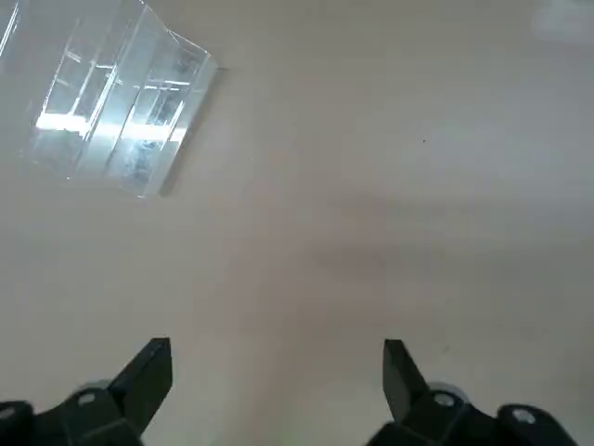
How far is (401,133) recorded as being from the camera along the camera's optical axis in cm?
61.4

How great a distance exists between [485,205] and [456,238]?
7.8 cm

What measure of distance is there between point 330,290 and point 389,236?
0.143 metres

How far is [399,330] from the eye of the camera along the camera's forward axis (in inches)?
26.51

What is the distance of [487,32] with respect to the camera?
1.949 feet

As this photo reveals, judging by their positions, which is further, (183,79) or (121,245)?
(121,245)

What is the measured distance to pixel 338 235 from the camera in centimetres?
63.8

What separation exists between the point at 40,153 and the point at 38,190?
0.204 feet

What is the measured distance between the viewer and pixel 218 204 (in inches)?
24.32

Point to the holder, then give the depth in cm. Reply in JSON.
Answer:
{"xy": [116, 111], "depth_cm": 57.8}

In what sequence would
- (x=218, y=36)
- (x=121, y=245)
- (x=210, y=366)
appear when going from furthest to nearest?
(x=210, y=366)
(x=121, y=245)
(x=218, y=36)

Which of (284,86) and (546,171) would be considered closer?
(284,86)

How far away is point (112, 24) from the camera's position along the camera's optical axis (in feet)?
1.829

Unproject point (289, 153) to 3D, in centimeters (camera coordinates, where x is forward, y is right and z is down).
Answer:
(61.0, -1.6, -12.6)

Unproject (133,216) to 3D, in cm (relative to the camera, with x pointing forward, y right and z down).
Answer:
(61.3, -28.2, -2.1)

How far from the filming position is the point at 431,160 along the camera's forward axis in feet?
2.050

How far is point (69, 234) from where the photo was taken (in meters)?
0.612

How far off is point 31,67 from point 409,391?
706 mm
